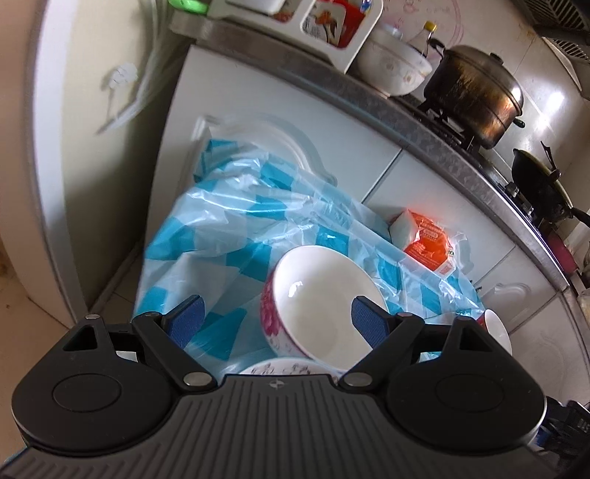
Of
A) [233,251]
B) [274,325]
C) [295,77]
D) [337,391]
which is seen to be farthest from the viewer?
[295,77]

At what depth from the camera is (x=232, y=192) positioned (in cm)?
28.8

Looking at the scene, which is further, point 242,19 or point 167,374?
point 242,19

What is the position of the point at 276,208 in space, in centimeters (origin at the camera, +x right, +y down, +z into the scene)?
(-1.2, -3.5, 31.3)

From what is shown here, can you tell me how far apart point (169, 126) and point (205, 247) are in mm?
288

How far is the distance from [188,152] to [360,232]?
0.297 meters

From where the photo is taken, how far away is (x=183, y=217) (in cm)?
22.8

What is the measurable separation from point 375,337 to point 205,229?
176mm

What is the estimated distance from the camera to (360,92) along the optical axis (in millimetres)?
320

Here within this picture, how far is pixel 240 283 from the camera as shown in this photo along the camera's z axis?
0.219m

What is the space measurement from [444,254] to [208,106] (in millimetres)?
427

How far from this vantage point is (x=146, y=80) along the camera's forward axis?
35.3 cm

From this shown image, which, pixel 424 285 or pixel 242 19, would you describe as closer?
pixel 242 19

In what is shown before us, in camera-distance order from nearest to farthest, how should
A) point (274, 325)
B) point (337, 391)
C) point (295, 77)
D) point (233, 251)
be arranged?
point (337, 391), point (274, 325), point (233, 251), point (295, 77)

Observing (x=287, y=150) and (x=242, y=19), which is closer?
(x=242, y=19)

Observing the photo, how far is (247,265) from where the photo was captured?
23.4cm

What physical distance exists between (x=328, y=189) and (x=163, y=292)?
1.002 ft

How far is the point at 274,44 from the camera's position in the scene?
0.291m

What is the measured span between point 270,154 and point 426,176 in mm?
257

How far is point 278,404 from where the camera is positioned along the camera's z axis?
5.4cm

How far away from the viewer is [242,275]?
224 millimetres

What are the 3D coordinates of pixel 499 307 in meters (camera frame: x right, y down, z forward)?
(0.521, 0.166, 0.506)

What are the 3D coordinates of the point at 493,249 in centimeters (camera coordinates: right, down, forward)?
(41.9, 2.0, 43.9)
